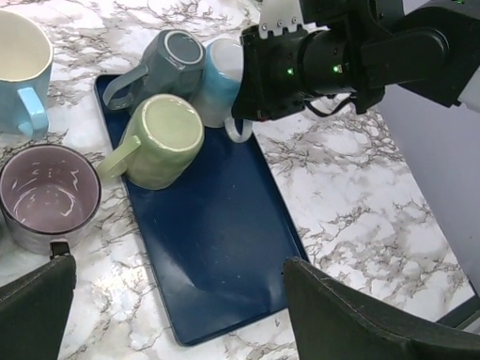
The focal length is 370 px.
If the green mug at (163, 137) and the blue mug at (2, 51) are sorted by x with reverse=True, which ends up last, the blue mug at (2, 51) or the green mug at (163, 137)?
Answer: The blue mug.
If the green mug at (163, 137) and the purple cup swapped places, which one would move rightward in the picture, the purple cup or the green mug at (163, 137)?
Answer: The purple cup.
